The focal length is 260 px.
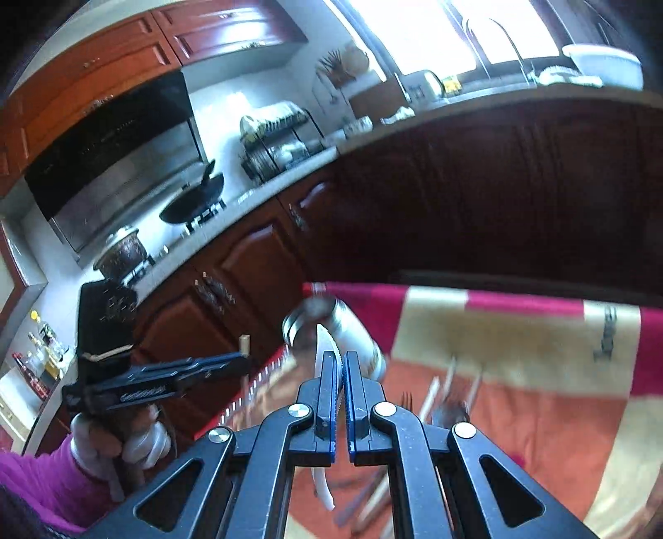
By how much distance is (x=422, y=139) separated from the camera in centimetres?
76.0

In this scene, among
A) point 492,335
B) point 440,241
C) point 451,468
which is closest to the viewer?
point 451,468

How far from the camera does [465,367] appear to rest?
0.281 meters

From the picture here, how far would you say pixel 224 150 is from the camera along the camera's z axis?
3.969 feet

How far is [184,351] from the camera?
728mm

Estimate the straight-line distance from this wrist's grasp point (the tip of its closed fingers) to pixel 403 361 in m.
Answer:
0.242

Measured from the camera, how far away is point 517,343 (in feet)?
0.771

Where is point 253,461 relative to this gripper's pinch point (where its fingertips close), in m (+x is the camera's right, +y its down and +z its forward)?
(-0.022, 0.007, -0.075)

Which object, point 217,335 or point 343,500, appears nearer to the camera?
point 343,500

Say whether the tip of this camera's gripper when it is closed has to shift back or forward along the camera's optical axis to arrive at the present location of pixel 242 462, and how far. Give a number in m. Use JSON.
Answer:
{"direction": "back", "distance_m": 0.069}

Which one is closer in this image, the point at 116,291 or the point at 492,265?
the point at 116,291

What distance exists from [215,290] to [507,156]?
106.7 cm

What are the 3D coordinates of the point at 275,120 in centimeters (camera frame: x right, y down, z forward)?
(-32.3, -97.1, 116.2)

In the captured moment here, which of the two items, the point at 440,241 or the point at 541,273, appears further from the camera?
the point at 440,241

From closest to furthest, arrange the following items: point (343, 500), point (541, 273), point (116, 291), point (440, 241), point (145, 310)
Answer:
point (116, 291)
point (343, 500)
point (145, 310)
point (541, 273)
point (440, 241)

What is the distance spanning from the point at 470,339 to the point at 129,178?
1.405 meters

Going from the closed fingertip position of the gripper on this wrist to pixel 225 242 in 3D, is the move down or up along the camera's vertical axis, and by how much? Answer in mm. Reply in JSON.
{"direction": "up", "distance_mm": 211}

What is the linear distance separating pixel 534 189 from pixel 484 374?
2.429 ft

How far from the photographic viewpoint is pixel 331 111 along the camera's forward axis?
1437 millimetres

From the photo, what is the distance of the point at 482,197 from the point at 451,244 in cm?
27.3

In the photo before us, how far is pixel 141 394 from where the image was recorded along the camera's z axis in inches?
4.63

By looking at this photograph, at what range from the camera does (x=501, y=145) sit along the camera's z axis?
1.908ft

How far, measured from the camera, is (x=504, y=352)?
0.246 m

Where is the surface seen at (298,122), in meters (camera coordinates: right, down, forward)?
(-0.210, -1.045, 1.287)

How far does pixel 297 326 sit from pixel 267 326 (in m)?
0.649

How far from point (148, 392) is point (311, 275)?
92.2cm

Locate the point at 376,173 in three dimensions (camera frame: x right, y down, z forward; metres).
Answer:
(0.183, -0.519, 1.003)
